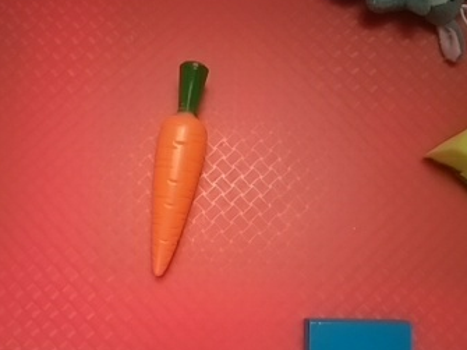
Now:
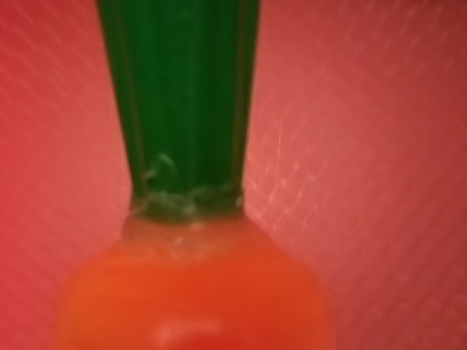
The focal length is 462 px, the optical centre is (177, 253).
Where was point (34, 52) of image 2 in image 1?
[118, 23]
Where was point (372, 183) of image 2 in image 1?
[317, 134]
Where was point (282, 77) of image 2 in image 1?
[269, 63]
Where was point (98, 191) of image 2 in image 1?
[144, 112]
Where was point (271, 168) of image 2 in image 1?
[255, 115]
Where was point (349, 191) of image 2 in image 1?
[301, 137]
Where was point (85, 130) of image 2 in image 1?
[142, 74]
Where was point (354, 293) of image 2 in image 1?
[297, 200]
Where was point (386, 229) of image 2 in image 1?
[322, 163]
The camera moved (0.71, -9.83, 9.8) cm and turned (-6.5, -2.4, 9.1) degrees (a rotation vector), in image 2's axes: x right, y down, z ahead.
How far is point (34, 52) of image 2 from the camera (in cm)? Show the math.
Match in image 1: (118, 23)
Lens distortion: too large to triangulate
Estimated depth ≈ 19.9 cm
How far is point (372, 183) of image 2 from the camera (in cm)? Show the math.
Match in image 1: (317, 134)
Lens distortion: small
Corrected for the turn = (317, 134) rotated by (6.5, 2.4, -9.1) degrees = (318, 51)
Disparity in y = 51 − 183 = -132 px
Pixels from centre = 51 − 253 = -202 px
Depth = (focal length × move down − pixels from centre × move ahead) / disparity = (462 × (-9.83) − (-202) × 9.8) / (-132) = (-4541.46 − (-1979.6)) / (-132) = -2561.86 / (-132) = 19.4 cm
